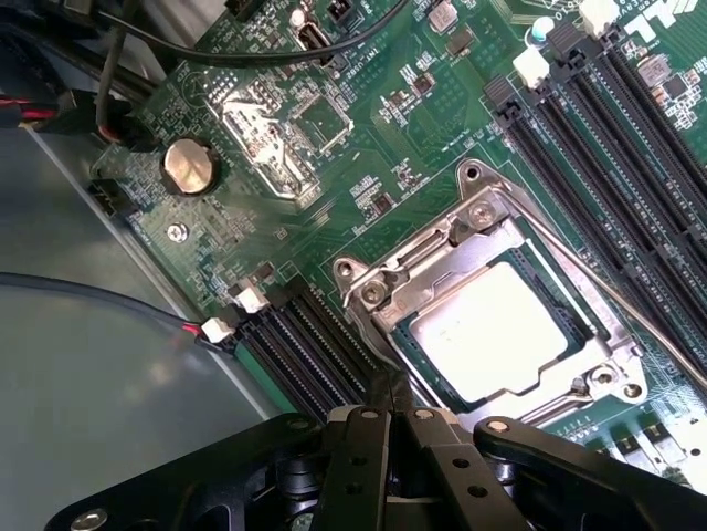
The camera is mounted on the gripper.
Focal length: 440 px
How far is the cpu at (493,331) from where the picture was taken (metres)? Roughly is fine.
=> About 0.15 m.
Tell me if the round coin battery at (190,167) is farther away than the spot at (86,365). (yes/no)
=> Yes.
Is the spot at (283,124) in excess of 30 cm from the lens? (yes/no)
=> No.
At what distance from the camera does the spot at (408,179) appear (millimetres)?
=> About 151 mm.
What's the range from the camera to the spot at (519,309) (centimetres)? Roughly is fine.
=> About 15 cm.
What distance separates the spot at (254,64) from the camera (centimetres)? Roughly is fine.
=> About 13 cm.
